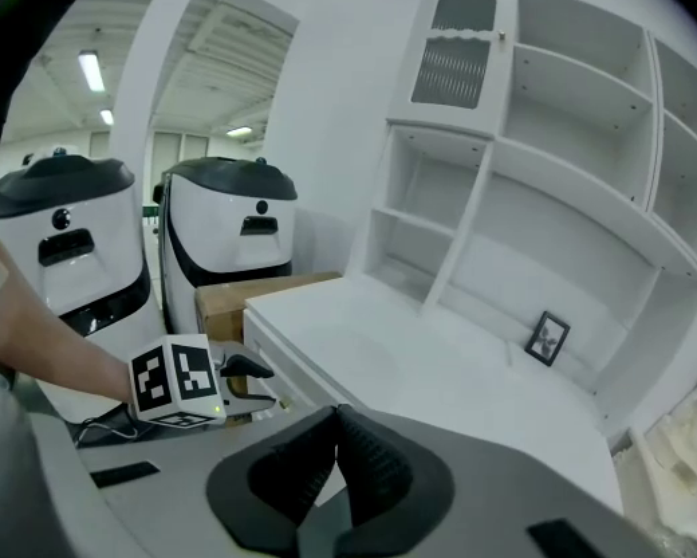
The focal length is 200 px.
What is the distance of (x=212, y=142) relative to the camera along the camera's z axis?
4137mm

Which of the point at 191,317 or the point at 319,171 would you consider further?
the point at 319,171

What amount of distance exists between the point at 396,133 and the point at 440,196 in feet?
0.941

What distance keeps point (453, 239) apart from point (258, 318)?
1.672ft

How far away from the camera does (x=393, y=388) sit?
309 millimetres

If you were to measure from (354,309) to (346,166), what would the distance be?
30.37 inches

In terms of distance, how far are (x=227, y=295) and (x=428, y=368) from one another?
0.578 m

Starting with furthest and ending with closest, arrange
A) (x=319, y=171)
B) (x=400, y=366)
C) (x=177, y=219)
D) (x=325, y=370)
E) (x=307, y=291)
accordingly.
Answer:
(x=319, y=171)
(x=177, y=219)
(x=307, y=291)
(x=400, y=366)
(x=325, y=370)

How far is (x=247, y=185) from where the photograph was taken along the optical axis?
0.665m

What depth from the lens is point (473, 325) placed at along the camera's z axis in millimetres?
649

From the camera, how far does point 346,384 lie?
0.961 ft

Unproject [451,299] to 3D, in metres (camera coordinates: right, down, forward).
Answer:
(0.391, 0.072, 0.729)

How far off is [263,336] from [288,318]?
6.5 cm

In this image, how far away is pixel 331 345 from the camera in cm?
37.0

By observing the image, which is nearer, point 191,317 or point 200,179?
point 200,179

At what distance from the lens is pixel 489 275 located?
0.656m

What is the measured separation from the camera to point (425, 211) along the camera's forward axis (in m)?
0.754

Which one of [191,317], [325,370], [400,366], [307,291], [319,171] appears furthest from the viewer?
[319,171]

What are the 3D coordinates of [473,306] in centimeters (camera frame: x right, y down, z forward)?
(46.2, 9.1, 68.2)

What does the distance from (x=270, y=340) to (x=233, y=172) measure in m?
0.618

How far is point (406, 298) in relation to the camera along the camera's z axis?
2.223 feet

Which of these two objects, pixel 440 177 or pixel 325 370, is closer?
pixel 325 370

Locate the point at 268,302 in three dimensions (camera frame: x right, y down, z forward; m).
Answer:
(-0.184, 0.052, 0.444)
